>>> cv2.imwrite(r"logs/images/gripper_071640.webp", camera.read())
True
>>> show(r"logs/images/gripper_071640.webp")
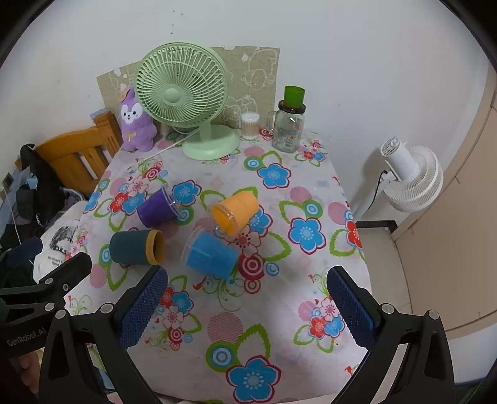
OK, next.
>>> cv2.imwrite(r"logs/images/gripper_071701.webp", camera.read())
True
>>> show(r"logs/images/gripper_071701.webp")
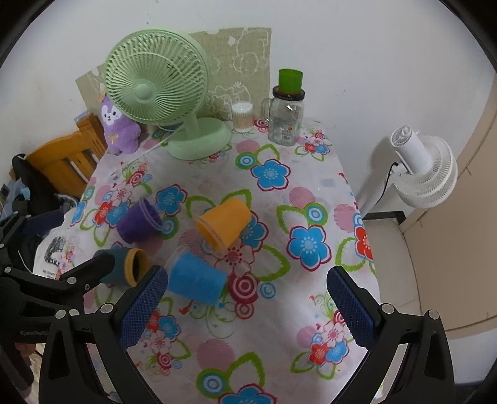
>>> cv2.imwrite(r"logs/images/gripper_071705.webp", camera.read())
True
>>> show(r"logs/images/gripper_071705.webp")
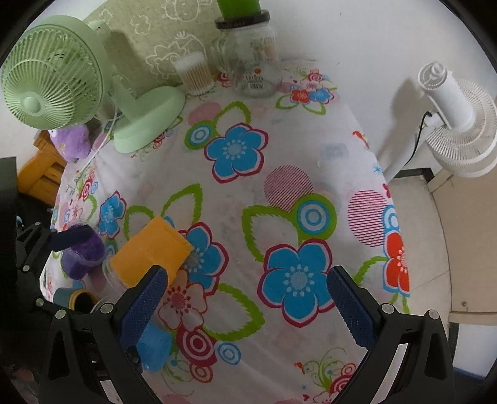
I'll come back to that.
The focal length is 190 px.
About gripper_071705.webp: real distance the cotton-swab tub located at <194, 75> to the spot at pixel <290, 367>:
43.5 cm
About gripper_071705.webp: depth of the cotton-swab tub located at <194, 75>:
26.3 cm
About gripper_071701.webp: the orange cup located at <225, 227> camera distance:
27.4 cm
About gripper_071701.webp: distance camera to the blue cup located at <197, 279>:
23.6 cm
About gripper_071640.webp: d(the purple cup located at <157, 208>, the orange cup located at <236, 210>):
15.7 cm
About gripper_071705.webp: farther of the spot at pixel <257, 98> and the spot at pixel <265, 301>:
The spot at pixel <257, 98>
